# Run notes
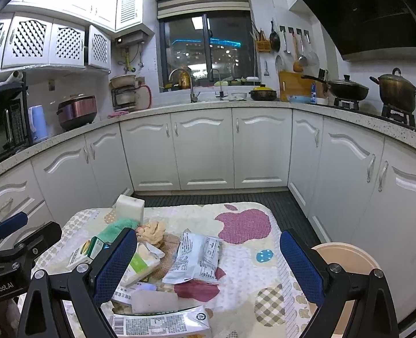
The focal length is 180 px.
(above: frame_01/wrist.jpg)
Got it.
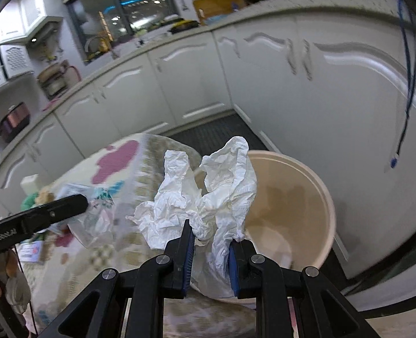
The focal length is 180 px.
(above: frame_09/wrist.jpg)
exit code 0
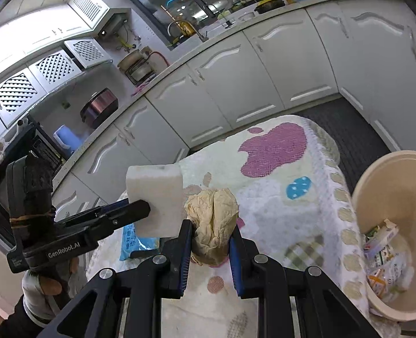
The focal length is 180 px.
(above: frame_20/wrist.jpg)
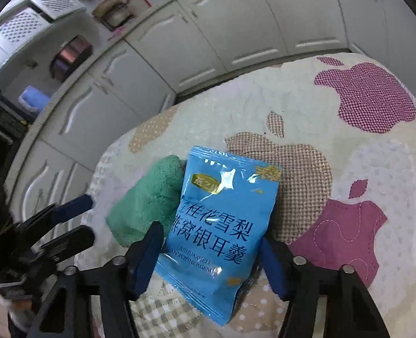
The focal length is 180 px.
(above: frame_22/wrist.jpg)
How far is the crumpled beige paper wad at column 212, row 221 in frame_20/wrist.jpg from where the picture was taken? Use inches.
Roughly 4.2 in from the viewpoint.
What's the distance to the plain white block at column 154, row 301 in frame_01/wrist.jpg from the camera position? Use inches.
Roughly 6.5 in.
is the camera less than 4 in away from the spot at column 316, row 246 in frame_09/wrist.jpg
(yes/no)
No.
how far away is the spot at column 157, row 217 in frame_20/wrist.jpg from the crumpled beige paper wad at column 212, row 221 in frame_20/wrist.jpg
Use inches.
3.8 in or so.
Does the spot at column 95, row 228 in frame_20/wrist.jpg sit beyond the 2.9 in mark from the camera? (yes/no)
Yes.
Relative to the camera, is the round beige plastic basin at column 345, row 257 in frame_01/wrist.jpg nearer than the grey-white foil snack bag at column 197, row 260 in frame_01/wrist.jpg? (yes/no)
No.
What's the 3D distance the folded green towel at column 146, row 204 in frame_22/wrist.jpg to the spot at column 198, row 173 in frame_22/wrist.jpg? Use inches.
It's about 2.0 in.
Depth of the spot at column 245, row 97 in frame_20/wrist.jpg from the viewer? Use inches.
Its depth is about 47.6 in.
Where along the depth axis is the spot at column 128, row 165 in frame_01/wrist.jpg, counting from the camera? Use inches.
The camera is 57.9 in from the spot at column 128, row 165 in frame_01/wrist.jpg.
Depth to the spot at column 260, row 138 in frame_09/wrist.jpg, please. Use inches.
Roughly 38.5 in.
